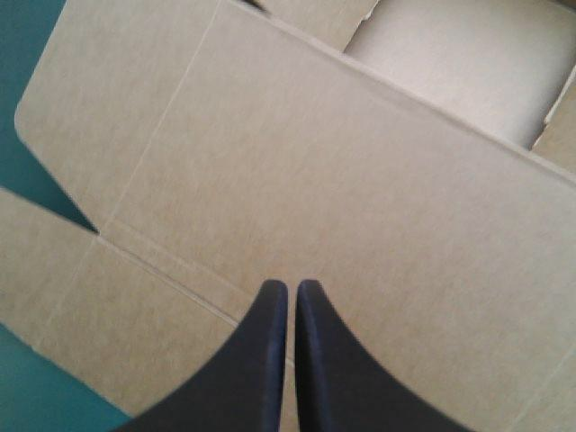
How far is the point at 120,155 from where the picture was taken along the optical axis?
1.150 ft

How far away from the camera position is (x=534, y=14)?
36.4 cm

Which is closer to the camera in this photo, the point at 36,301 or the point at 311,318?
the point at 311,318

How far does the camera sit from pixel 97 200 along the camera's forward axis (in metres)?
0.342

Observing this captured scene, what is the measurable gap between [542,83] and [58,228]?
38.9 centimetres

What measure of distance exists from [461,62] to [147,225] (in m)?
0.277

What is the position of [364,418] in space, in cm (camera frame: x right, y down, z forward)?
(1.1, 3.1, 6.2)

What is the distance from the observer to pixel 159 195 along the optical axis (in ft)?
1.121

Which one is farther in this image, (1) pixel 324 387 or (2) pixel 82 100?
(2) pixel 82 100

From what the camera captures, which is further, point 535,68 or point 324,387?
point 535,68

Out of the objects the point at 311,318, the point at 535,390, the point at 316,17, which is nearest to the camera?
the point at 311,318

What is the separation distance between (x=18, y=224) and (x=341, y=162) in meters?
0.246

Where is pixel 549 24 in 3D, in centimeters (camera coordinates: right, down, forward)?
(21.1, -13.7, 36.0)

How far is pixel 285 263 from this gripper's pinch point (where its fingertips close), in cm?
19.4

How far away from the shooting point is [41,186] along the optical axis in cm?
34.4

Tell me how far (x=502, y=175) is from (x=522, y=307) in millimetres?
88

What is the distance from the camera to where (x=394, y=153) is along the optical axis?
1.010 ft

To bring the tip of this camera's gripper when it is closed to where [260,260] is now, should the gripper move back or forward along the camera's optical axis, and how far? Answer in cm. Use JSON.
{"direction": "forward", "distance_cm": 19.8}

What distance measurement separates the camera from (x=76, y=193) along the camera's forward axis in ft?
1.128

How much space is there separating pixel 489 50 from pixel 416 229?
0.566 ft

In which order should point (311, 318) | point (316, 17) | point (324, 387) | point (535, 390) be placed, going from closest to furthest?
point (324, 387) → point (311, 318) → point (535, 390) → point (316, 17)

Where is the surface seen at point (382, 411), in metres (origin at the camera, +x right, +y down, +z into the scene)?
(0.014, 0.031, 0.064)

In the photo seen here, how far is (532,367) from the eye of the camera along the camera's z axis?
0.291 m

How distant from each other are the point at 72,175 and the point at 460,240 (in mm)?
290

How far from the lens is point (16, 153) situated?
0.350m

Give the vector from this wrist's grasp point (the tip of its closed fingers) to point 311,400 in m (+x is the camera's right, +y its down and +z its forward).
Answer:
(0.003, 0.002, -0.048)

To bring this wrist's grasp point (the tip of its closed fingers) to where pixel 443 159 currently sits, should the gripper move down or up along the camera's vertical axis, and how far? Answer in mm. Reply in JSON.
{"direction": "up", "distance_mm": 56}
